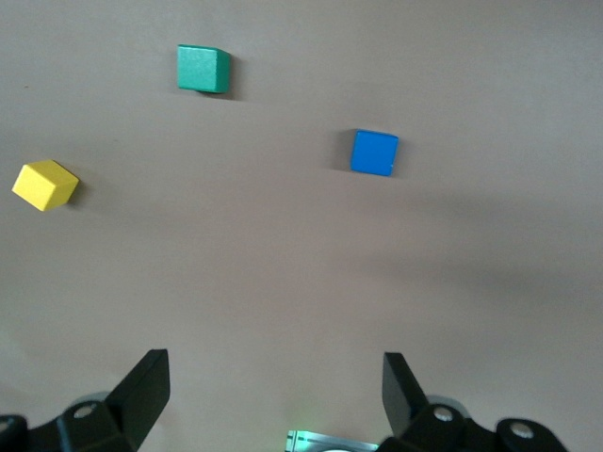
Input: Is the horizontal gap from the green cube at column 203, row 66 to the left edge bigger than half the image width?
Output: no
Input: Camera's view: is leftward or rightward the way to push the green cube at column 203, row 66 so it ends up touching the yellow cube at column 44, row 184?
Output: leftward
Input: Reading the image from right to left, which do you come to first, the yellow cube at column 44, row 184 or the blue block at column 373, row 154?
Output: the blue block
